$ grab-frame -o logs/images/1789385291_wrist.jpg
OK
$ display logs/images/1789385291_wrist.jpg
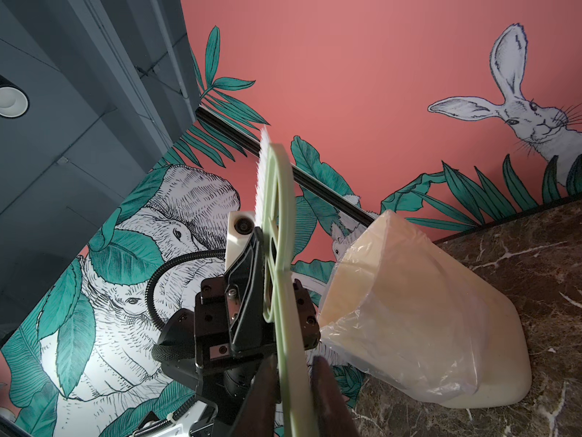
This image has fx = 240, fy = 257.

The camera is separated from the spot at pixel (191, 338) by 25.1 centimeters.
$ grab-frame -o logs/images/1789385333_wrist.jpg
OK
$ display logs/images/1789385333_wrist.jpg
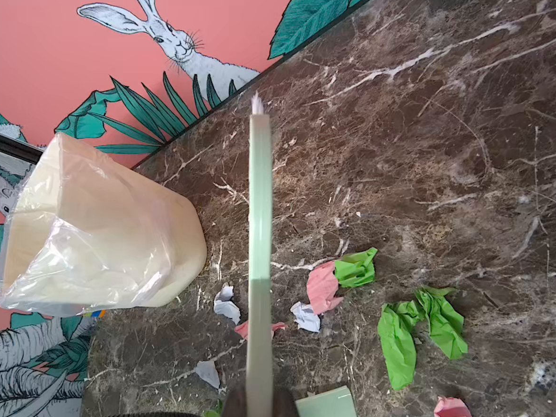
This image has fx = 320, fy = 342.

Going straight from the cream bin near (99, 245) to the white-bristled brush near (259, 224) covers 39.0 centimeters.
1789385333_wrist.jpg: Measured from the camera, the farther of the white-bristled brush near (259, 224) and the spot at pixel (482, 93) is the spot at pixel (482, 93).
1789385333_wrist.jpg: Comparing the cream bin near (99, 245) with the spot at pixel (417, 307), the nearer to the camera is the spot at pixel (417, 307).
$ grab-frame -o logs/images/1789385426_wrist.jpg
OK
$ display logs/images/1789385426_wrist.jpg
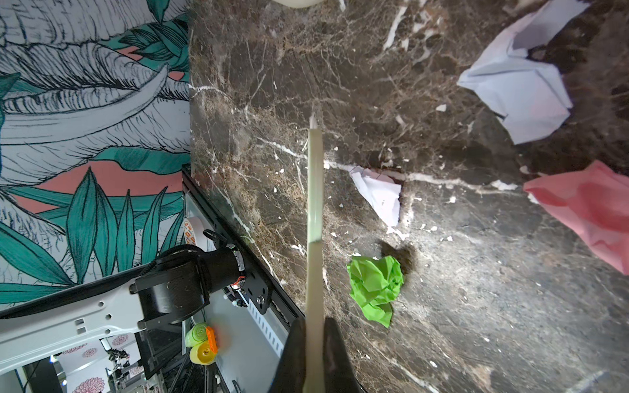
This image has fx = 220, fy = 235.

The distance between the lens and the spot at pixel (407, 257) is 18.8 centimeters.
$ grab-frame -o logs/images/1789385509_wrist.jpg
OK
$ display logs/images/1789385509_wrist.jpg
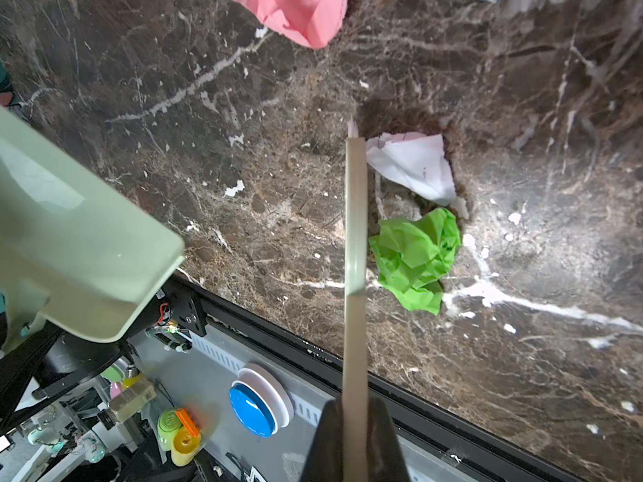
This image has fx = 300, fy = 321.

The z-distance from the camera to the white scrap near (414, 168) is 16.3 centimeters.
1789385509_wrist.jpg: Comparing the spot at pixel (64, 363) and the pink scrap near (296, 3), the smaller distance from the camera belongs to the pink scrap near (296, 3).
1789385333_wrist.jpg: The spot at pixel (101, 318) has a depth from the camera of 77.0 centimeters.
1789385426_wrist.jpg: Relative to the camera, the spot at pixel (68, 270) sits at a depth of 51.1 centimeters.
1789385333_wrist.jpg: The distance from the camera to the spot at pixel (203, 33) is 60.4 centimeters.
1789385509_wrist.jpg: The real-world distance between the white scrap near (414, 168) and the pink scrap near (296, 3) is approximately 10.1 centimeters.
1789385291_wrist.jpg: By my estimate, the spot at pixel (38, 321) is 69.9 centimeters from the camera.
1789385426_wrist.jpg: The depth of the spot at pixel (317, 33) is 21.1 centimeters.
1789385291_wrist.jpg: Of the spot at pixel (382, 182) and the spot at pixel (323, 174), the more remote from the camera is the spot at pixel (323, 174).
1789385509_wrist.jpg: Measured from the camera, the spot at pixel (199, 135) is 28.0 centimeters away.
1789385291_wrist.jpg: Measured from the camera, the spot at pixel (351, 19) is 45.5 centimeters away.
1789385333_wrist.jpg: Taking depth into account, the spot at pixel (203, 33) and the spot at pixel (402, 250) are 50.5 centimeters apart.
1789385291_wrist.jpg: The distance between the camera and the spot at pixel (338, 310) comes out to 47.8 centimeters.
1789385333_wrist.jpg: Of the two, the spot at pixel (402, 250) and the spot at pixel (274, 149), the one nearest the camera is the spot at pixel (402, 250).
